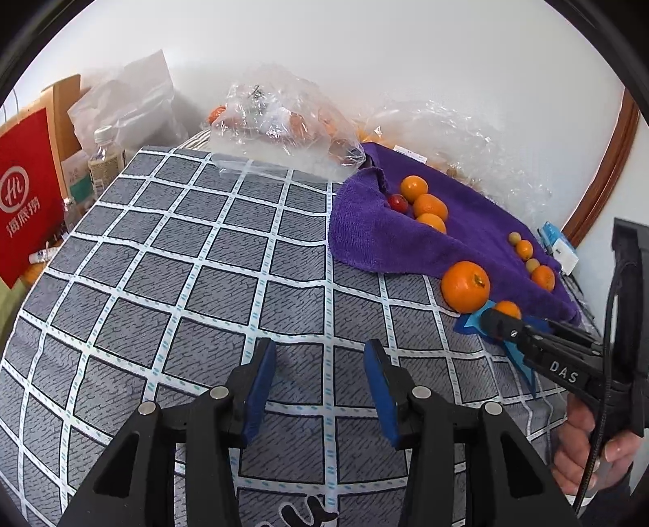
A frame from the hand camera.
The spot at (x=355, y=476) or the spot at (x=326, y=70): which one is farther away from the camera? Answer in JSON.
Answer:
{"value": "spot at (x=326, y=70)"}
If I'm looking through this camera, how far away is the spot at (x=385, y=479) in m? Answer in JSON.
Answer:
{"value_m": 0.080}
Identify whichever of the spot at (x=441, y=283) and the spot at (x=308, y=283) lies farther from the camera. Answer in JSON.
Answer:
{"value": "spot at (x=441, y=283)"}
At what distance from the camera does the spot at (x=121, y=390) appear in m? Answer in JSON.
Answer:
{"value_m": 0.073}
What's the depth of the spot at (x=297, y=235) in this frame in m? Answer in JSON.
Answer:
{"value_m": 0.188}
